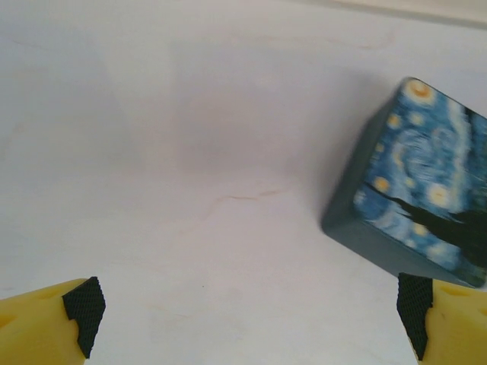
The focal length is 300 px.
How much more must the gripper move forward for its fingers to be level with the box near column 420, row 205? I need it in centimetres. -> 15.0 cm
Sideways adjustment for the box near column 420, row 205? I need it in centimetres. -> Right: 14.7 cm
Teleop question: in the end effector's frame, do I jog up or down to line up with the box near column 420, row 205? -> Down
